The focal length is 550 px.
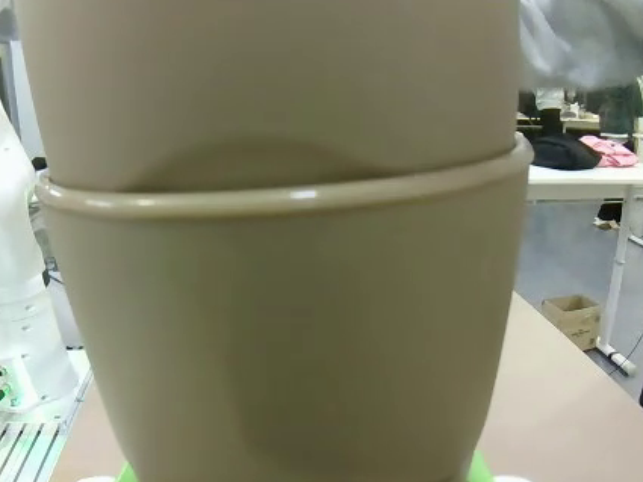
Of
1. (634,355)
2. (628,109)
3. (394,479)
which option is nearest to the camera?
(394,479)

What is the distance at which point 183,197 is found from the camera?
6.0 cm

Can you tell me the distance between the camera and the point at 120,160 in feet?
0.20

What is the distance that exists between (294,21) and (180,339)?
40 millimetres

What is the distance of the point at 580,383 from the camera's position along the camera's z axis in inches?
22.09

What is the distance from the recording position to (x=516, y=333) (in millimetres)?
685

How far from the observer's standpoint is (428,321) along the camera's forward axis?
0.226ft

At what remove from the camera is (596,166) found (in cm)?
196.8

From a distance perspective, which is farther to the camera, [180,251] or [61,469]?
[61,469]

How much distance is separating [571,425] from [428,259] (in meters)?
0.52

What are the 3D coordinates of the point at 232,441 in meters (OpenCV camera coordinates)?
(-0.012, 0.028, 0.072)

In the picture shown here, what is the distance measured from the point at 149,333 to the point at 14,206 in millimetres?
723

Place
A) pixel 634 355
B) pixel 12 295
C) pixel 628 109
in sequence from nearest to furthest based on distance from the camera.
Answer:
pixel 12 295 < pixel 634 355 < pixel 628 109

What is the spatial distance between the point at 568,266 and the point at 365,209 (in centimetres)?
386.3

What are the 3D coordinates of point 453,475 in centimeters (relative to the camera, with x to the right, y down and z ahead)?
(2.4, 4.1, 8.8)

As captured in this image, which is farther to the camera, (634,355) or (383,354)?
(634,355)

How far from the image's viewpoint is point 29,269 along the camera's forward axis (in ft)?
2.37

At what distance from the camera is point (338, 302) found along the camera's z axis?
0.209ft

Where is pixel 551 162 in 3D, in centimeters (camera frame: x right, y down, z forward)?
(88.7, -30.8, 196.3)

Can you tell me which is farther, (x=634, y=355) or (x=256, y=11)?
(x=634, y=355)

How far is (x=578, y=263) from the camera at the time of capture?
11.660ft

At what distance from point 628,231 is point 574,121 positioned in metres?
3.38

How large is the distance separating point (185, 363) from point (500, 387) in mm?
563
